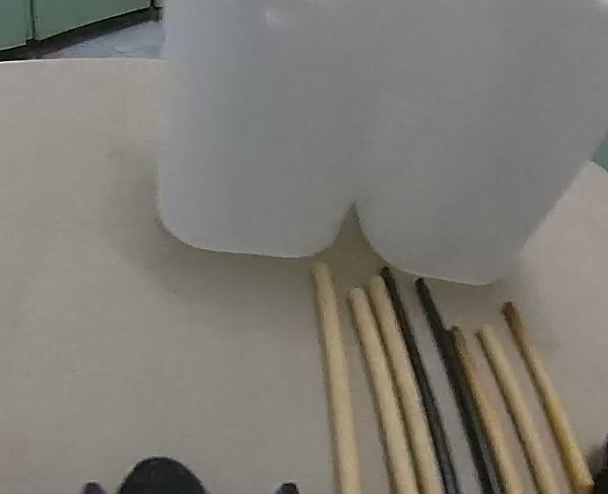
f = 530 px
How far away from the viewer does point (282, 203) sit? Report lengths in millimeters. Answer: 145 mm
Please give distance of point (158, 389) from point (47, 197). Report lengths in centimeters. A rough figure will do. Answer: 8 cm
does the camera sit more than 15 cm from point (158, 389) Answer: no
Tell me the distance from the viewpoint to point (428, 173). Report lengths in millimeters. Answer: 148 mm
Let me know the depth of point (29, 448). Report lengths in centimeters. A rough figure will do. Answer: 10 cm
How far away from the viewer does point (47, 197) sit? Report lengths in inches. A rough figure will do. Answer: 6 in
